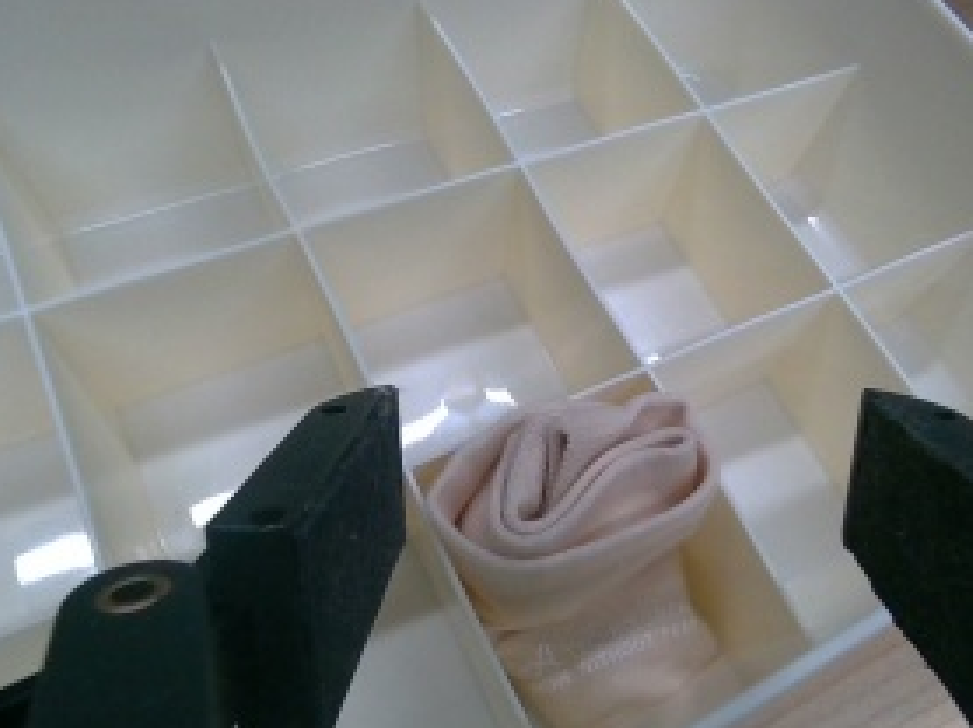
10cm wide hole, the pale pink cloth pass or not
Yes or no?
yes
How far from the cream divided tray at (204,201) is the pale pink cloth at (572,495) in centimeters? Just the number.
15.8
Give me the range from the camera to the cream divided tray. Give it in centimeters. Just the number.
22.7
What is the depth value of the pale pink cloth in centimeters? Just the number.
14.1
